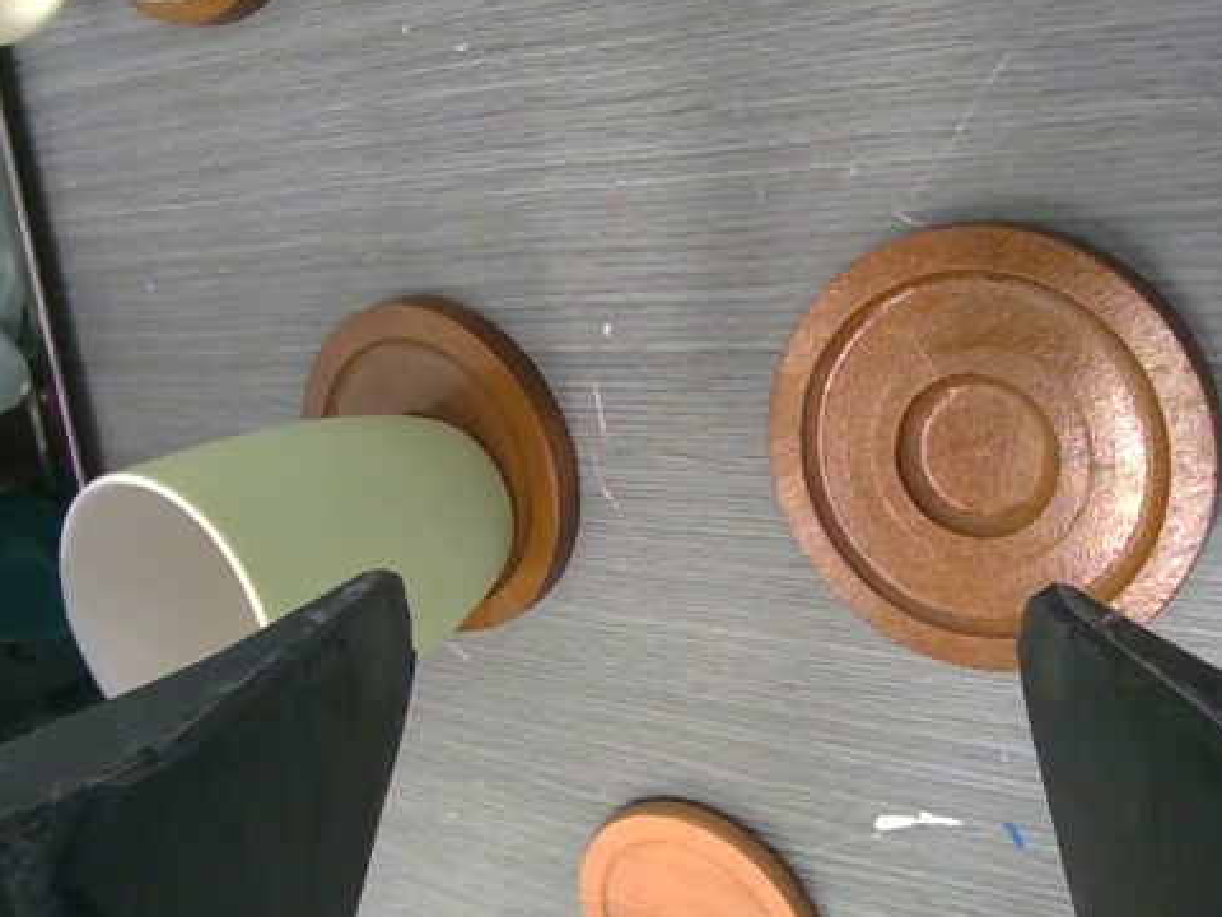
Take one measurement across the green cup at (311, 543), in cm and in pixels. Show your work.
True size ≈ 12.0 cm
Edge pixels: (62, 581), (512, 514)
Apparent size = sqrt((512 - 62)^2 + (581 - 514)^2) = 455 px
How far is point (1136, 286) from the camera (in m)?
0.235
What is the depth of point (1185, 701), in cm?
9.8
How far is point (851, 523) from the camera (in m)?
0.286
